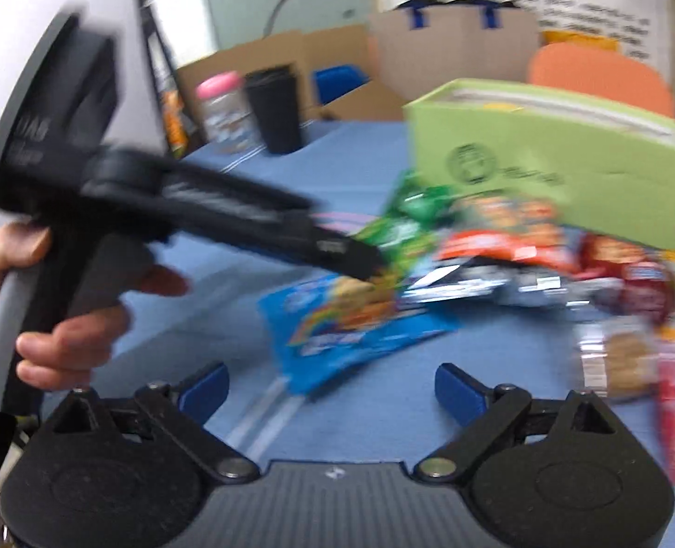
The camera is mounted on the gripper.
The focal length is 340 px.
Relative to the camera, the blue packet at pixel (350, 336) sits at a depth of 6.7 in.
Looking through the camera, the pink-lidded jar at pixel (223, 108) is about 18.8 in away.
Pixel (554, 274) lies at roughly 6.1 in from the camera.
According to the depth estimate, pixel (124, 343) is 8.9 in from the camera.
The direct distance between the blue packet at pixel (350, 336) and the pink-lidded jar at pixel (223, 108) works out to 18.1 in.
